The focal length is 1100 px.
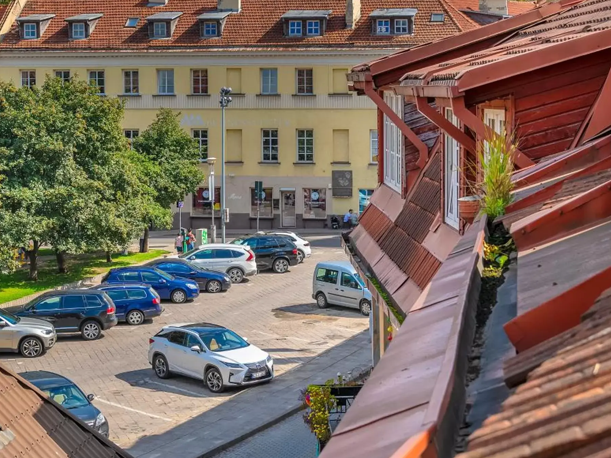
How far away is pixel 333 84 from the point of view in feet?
197

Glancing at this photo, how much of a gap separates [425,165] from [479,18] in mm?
48278

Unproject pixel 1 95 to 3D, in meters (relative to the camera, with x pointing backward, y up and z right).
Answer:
(-45.24, 5.60, -12.75)

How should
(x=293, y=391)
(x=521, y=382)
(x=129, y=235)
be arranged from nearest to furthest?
(x=521, y=382) < (x=293, y=391) < (x=129, y=235)

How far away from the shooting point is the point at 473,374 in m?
4.31

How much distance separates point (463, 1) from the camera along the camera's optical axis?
223 feet

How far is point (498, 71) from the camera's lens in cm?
1018

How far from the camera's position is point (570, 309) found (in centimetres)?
440

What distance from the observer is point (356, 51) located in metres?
59.5

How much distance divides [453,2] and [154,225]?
23.9 meters

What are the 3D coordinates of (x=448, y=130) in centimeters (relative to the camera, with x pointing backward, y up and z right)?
(-1086, 96, 139)

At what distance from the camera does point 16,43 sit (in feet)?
202

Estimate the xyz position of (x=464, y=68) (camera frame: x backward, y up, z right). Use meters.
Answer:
(-10.94, 1.59, 1.57)

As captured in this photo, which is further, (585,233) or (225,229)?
(225,229)

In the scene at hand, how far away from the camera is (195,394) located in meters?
28.8

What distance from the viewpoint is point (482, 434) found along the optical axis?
308 cm

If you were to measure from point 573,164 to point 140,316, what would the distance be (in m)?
30.4

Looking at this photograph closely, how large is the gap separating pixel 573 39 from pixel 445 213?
7.87 feet

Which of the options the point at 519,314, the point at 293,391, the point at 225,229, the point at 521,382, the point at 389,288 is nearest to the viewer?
the point at 521,382

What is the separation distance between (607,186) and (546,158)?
4108 mm

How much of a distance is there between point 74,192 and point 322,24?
22.2 meters

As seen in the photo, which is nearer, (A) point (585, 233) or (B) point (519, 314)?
(B) point (519, 314)

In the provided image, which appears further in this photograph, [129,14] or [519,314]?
[129,14]
